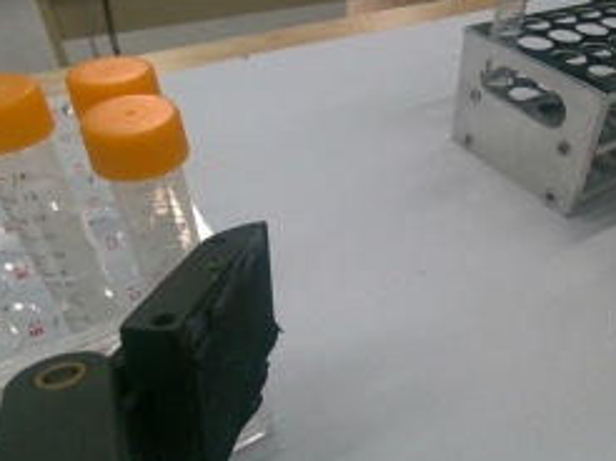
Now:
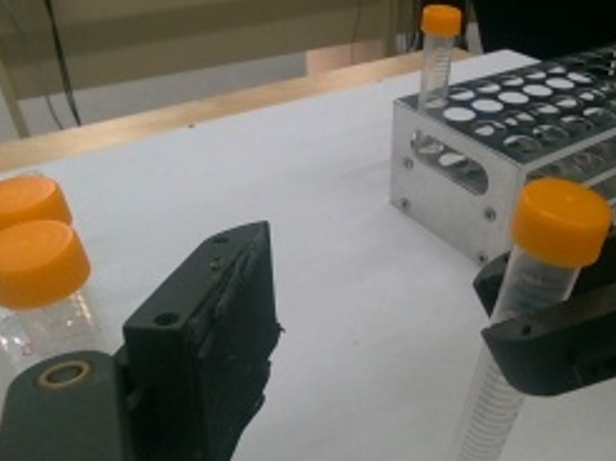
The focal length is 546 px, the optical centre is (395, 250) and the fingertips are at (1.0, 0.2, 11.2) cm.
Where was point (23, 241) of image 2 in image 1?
[124, 110]
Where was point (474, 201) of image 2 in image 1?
[547, 135]
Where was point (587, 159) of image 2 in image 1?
out of view
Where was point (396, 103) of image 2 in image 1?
[468, 31]
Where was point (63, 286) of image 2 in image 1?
[164, 161]
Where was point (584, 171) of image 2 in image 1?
out of view
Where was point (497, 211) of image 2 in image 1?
[572, 145]
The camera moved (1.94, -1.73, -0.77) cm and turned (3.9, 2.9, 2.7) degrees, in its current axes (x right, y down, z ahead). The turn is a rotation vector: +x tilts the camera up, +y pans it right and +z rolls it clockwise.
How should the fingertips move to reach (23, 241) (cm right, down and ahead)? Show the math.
Match in image 1: (124, 110)
Lens distortion: small
Without the rotation = (124, 110) rotated by (-3.9, -2.9, -2.7) degrees = (87, 159)
Shift in y = 159 - 241 = -82 px
Pixels from centre = 159 - 250 = -91 px
Depth = (focal length × move down - pixels from centre × move ahead) / shift = (546 × (-1.73) - (-91) × (-0.77)) / (-82) = (-944.58 - 70.07) / (-82) = -1014.65 / (-82) = 12.4 cm
Right of the camera = (x - centre x) × depth / focal length = (23 - 395) × 12.4 / 546 = -8.4 cm
Down from the camera = (y - centre y) × depth / focal length = (241 - 250) × 12.4 / 546 = -0.2 cm
From the fingertips = (right, down, depth) - fingertips = (-8.4, -0.2, 12.4) - (1.0, 0.2, 11.2) = (-9.4, -0.4, 1.2) cm
Between the fingers? no
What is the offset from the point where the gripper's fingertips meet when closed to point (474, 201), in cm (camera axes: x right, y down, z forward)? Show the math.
Match in image 1: (547, 135)
Lens distortion: small
Without the rotation = (547, 135) rotated by (-3.9, -2.9, -2.7) degrees = (511, 168)
Shift in x = 511 - 474 = 37 px
Pixels from centre = 511 - 395 = 116 px
Depth = (focal length × move right - pixels from centre × move ahead) / shift = (546 × 1.94 - 116 × (-0.77)) / 37 = (1059.24 - (-89.32)) / 37 = 1148.56 / 37 = 31.0 cm
Right of the camera = (x - centre x) × depth / focal length = (474 - 395) × 31.0 / 546 = 4.5 cm
Down from the camera = (y - centre y) × depth / focal length = (201 - 250) × 31.0 / 546 = -2.8 cm
From the fingertips = (right, down, depth) - fingertips = (4.5, -2.8, 31.0) - (1.0, 0.2, 11.2) = (3.5, -3.0, 19.8) cm
Between the fingers? no
